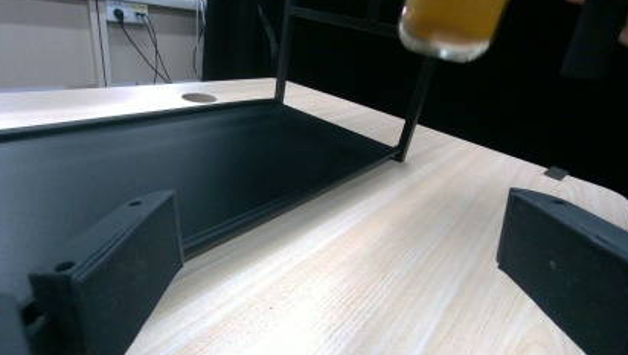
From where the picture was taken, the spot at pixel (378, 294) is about 20 cm away.
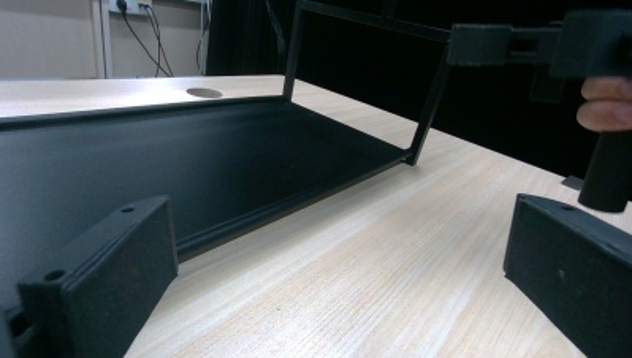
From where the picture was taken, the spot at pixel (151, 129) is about 33 cm away.
